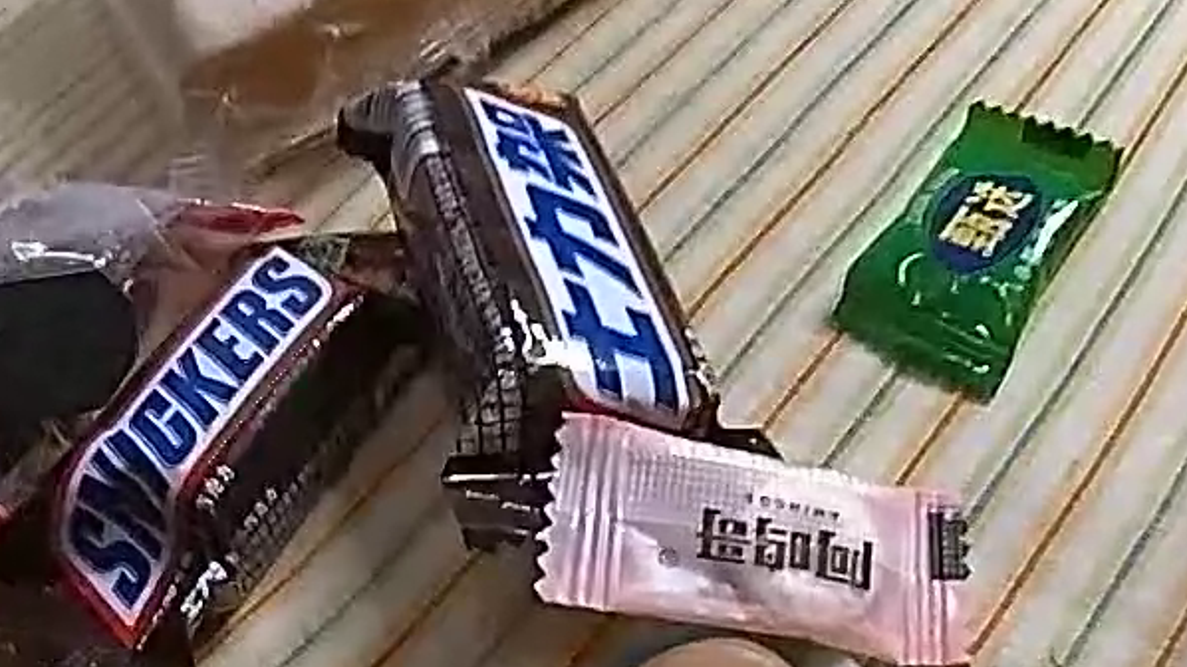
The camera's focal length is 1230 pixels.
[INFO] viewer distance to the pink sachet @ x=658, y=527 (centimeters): 12.9
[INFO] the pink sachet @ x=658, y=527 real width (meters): 0.019
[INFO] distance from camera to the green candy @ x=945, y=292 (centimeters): 15.7
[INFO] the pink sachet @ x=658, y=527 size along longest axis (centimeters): 4.8
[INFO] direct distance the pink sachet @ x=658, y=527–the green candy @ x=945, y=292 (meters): 0.053
